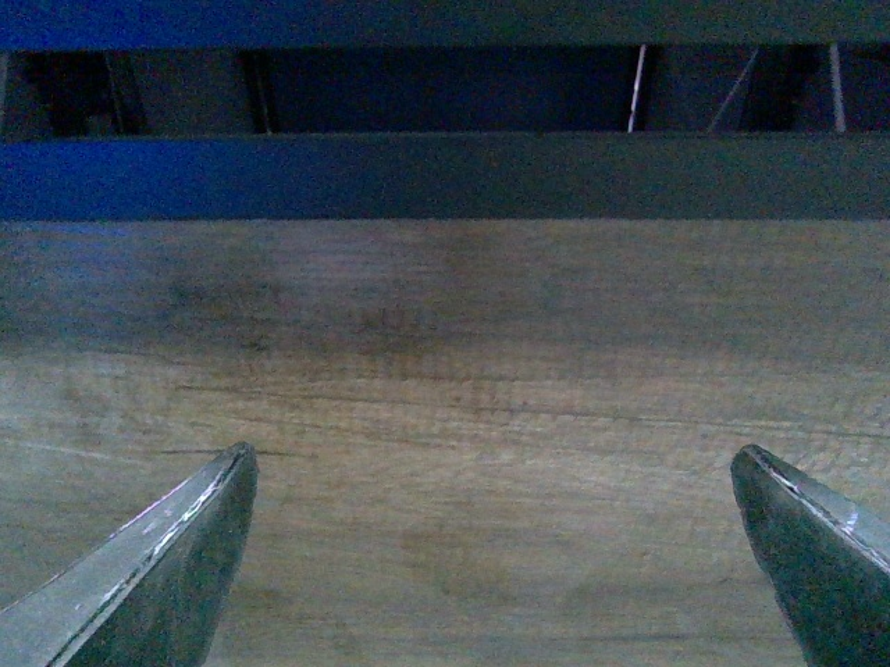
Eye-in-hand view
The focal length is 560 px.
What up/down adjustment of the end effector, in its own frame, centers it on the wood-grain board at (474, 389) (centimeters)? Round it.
Down 5 cm.
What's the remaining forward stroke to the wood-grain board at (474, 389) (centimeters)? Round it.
Approx. 10 cm.
